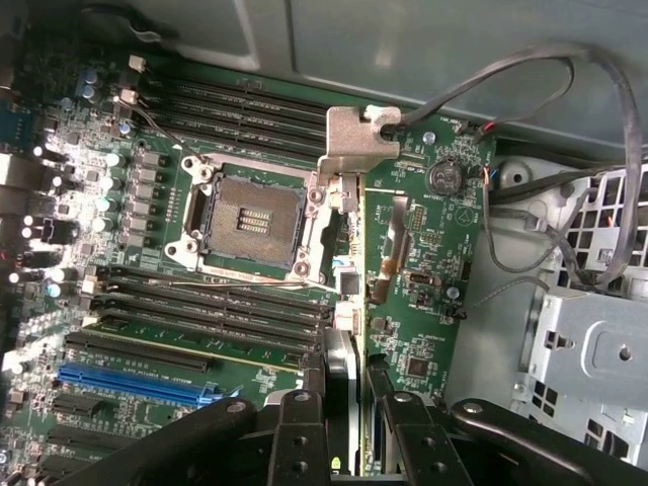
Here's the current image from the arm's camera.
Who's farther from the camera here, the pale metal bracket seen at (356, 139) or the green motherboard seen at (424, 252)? The green motherboard
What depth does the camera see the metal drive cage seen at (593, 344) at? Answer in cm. 17.8 centimeters
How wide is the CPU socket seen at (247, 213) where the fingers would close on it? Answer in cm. 8.7 centimeters
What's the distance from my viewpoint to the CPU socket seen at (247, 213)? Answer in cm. 25.1 centimeters
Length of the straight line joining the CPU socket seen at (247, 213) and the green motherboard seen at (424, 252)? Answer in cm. 11.6 centimeters
